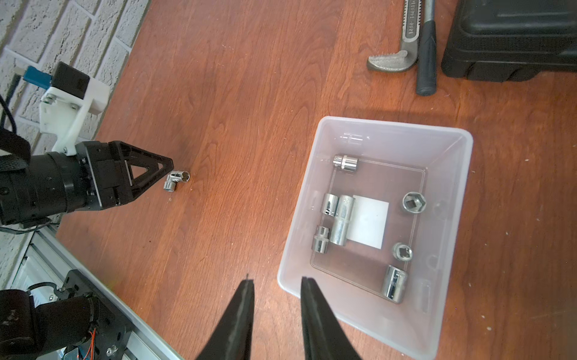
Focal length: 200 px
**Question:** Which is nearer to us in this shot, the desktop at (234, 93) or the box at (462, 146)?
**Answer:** the box

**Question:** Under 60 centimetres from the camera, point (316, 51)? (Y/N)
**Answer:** Y

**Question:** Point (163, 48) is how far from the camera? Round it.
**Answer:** approximately 48 centimetres

